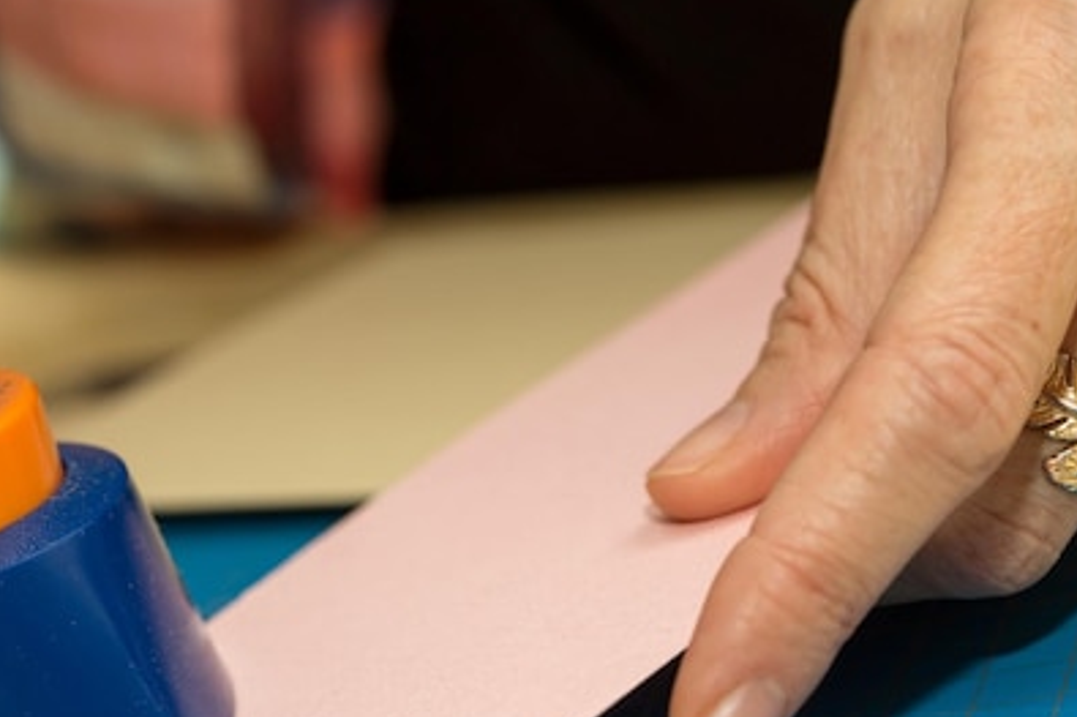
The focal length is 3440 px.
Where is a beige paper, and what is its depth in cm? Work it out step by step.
Position in the image: (404, 344)
Edge pixels: (61, 437), (797, 186)
Size in the image = √((797 − 61)² + (437 − 186)²) = 778 px
Actual size ≈ 15.4 cm
Distance from the camera = focal length × actual size ÷ size in the image = 3440 × 15.4 ÷ 778 = 68.1 cm
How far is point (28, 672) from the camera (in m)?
0.41
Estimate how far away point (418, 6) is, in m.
0.76
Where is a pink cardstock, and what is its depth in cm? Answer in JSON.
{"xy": [505, 565], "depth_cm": 44.8}
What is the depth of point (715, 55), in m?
0.73
